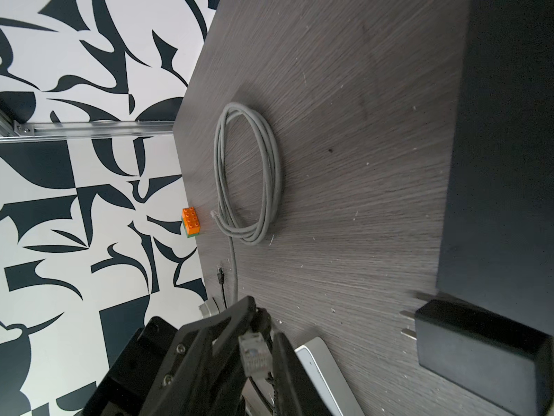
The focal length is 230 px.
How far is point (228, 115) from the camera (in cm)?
35.2
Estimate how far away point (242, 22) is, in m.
0.299
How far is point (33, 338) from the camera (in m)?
0.588
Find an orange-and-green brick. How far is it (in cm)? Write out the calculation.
Position in the image: (190, 224)
Opposite edges: (186, 207), (195, 235)
Apparent size = √((195 − 186)² + (235 − 207)²) = 29 px
True size ≈ 7.7 cm
Distance = focal length × true size / apparent size = 230 × 7.7 / 29 = 61.1 cm
